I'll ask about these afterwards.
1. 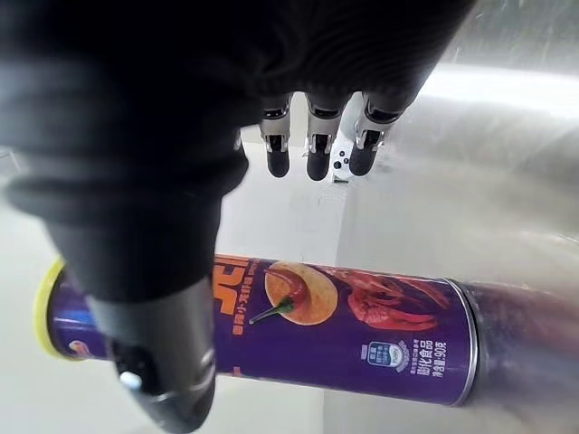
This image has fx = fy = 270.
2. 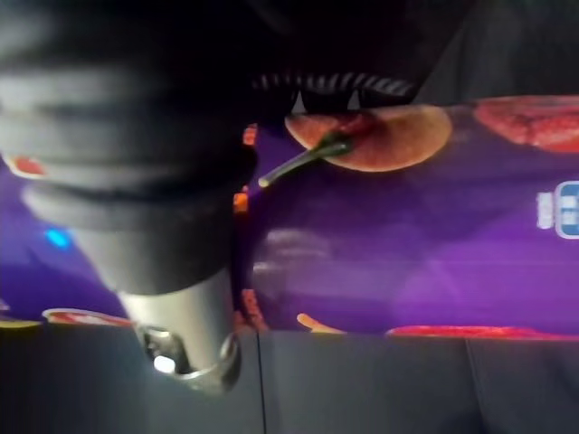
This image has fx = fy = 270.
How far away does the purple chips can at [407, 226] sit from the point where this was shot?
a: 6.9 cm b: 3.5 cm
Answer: a
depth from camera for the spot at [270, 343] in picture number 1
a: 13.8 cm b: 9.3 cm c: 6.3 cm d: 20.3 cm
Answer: a
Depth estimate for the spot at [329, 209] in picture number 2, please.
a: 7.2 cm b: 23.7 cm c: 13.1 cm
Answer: a
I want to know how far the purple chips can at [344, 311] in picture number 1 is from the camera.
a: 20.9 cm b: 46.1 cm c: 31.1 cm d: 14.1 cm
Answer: d
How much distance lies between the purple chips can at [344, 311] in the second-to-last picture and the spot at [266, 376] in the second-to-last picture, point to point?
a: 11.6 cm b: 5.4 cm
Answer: b
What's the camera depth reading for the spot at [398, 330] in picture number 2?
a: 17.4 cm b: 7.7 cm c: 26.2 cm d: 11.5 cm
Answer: b
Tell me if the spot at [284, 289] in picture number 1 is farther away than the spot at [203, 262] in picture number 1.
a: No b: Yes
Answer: b
